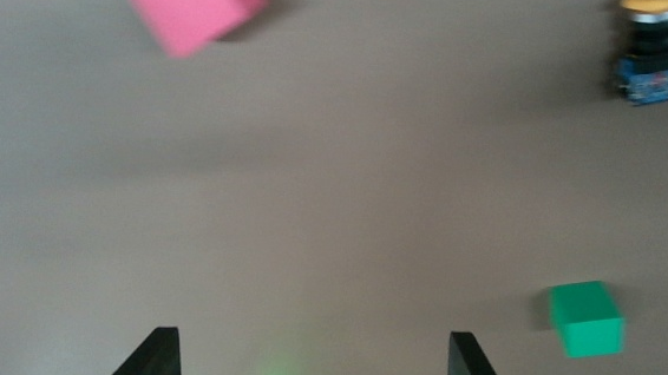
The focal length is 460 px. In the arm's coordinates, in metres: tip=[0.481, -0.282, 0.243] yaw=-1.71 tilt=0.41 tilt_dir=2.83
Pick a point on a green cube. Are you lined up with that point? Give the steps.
Green cube: pixel (588, 320)
Going straight down, the gripper lands at: (351, 113)
Offset right in the picture ≈ 0.221 m
Offset up in the picture ≈ -0.187 m
Picture right, in the arm's axes = (cos(yaw), sin(yaw)) = (cos(-1.71), sin(-1.71)) = (-0.139, -0.990)
Picture up, in the arm's axes = (-sin(yaw), cos(yaw)) = (0.990, -0.139)
Move = offset right × picture right + offset up × picture up = 0.221 × (-0.139, -0.990) + (-0.187) × (0.990, -0.139) = (-0.216, -0.193) m
New position = tip + move = (0.481, -0.282) + (-0.216, -0.193) = (0.265, -0.475) m
Length of the move = √((-0.216)² + (-0.193)²) = 0.290 m
Lined up (within 0.02 m)? 0.290 ≥ 0.02, so no
